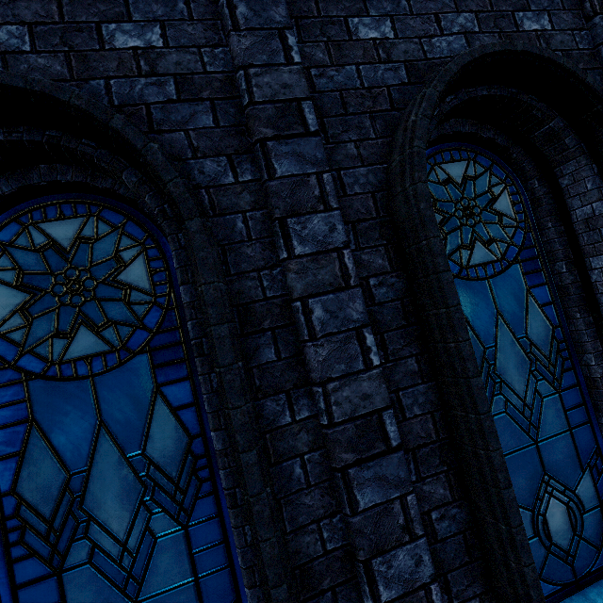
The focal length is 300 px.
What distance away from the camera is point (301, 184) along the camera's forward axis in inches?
71.3

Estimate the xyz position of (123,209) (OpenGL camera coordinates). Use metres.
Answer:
(-1.21, 0.63, -2.05)

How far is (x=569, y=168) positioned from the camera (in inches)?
92.7

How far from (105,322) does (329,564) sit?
1.95 metres

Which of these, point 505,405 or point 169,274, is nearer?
point 169,274

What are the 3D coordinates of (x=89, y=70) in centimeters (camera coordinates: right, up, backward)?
(-122, 132, -173)

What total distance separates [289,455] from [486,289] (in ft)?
6.71

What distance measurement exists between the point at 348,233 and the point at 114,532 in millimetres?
2322

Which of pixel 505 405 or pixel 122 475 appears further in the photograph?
pixel 505 405

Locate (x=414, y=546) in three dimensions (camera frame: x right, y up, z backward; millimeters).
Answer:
(628, -1368, -1681)

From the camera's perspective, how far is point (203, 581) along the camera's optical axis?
1.88 meters

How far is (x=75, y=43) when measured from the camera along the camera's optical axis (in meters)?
1.73

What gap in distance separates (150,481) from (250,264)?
4.93 ft

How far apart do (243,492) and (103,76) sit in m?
2.39

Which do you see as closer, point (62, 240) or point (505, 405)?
point (62, 240)

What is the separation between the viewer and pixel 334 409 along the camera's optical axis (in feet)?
5.54

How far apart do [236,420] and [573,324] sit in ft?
9.52

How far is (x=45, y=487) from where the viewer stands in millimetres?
1787

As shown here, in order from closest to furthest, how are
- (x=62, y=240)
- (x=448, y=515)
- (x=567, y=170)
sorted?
(x=448, y=515) < (x=62, y=240) < (x=567, y=170)

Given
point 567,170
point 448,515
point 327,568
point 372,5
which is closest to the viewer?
point 327,568

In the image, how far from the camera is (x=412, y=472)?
1798 millimetres

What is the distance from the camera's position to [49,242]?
1.95 meters

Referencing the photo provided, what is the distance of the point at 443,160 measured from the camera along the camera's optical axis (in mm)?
2580
